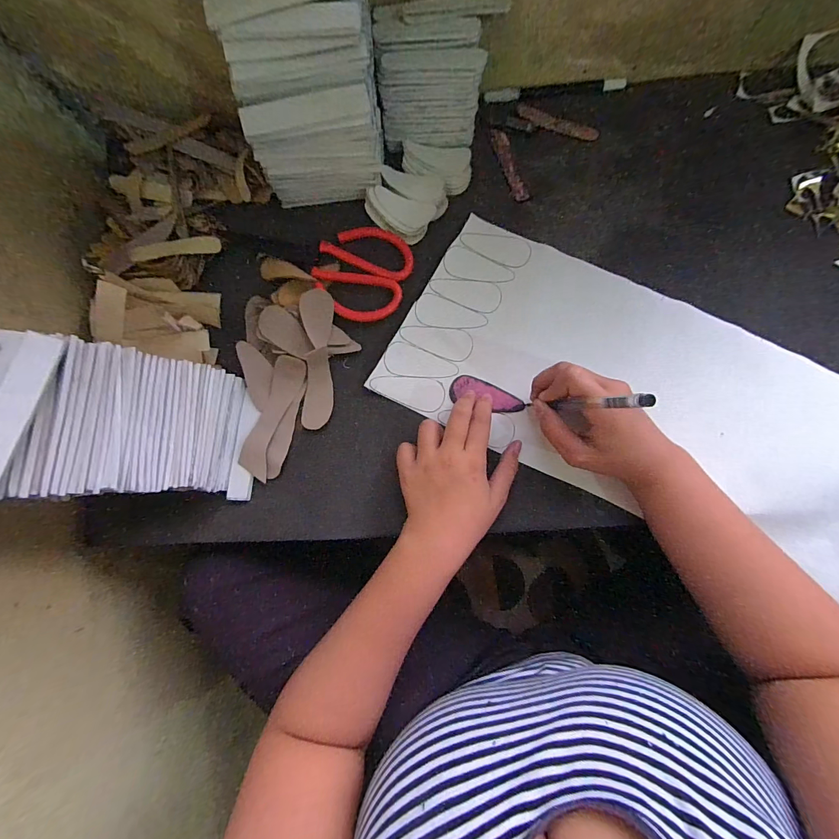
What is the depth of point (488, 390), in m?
0.35
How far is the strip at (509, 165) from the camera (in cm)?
38.9
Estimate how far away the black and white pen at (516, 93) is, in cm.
39.4
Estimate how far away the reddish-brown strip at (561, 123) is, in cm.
39.3
